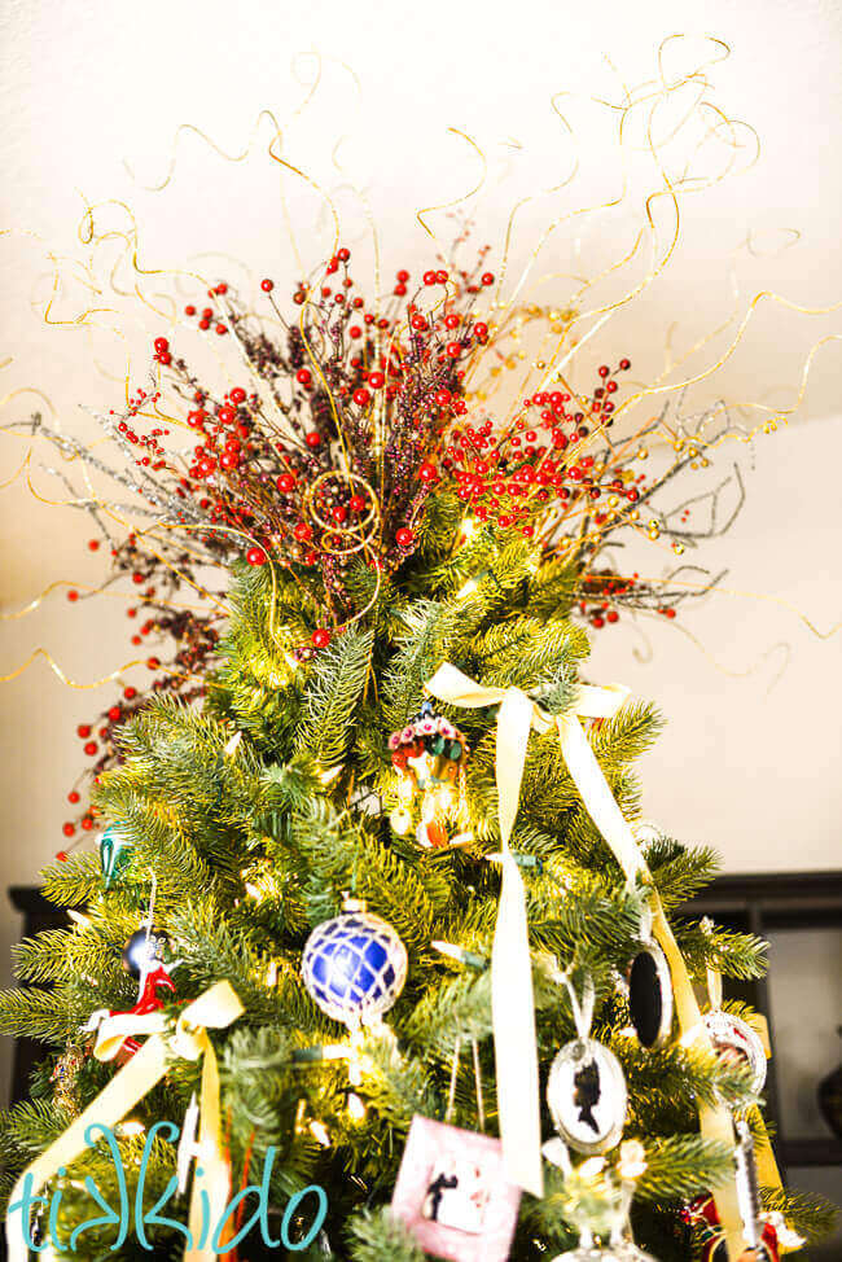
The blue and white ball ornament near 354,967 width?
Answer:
about 2.7 inches
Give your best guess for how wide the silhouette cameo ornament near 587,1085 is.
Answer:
about 2.0 inches
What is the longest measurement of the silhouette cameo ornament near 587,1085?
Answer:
about 4.6 inches
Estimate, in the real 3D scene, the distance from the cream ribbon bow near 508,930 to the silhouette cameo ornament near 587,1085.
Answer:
about 4.3 inches
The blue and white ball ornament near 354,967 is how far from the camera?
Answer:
about 30.2 inches
